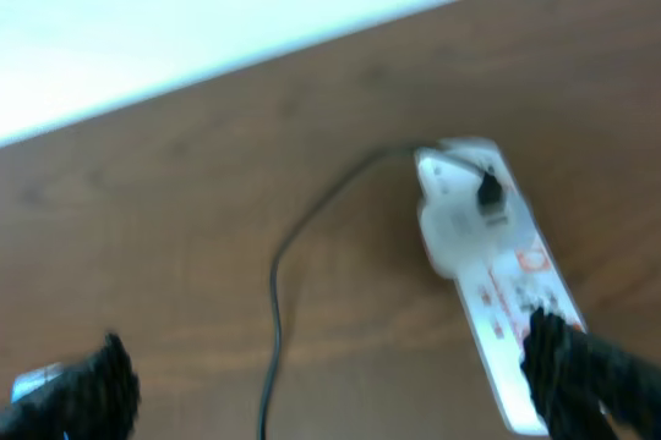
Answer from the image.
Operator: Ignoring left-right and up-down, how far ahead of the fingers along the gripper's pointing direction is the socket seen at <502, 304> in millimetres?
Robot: about 143 millimeters
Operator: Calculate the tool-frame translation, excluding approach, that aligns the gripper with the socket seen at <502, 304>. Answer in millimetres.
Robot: 123 millimeters to the right and 90 millimeters down
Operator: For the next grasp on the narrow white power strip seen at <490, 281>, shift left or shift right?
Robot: right
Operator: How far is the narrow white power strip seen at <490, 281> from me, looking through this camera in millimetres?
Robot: about 270 millimeters
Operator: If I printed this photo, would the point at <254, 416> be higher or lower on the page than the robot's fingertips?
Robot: lower
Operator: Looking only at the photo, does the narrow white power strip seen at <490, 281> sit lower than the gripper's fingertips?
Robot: no
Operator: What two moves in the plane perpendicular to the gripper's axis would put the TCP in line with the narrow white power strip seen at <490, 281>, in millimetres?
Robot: 119 millimeters to the right and 80 millimeters down
